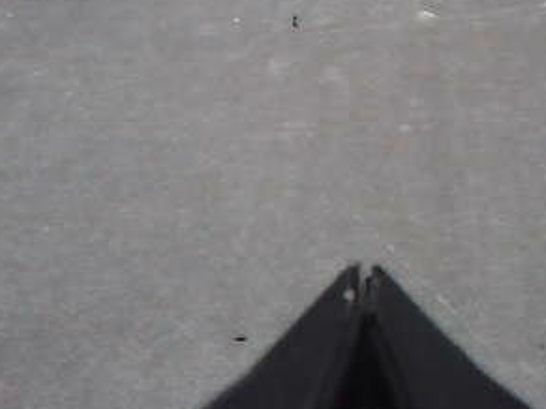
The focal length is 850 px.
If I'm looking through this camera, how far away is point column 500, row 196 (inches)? 13.5
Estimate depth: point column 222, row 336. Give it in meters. 0.291
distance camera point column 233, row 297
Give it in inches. 12.0
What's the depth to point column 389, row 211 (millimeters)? 340
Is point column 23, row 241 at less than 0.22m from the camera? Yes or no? no
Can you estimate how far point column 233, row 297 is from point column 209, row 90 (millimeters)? 148
